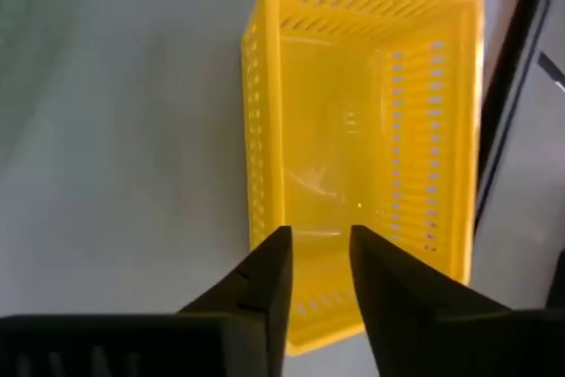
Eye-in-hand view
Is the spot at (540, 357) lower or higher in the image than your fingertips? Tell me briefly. The spot at (540, 357) is lower in the image.
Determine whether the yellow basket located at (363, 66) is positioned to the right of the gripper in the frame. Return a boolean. True
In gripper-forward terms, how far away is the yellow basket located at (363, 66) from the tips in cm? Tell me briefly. About 13.9 cm, forward only.
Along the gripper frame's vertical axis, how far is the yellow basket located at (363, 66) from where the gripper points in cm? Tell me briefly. A correction of 5.2 cm up.
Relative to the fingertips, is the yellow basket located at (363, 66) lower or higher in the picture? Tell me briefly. In the picture, the yellow basket located at (363, 66) appears higher than the fingertips.
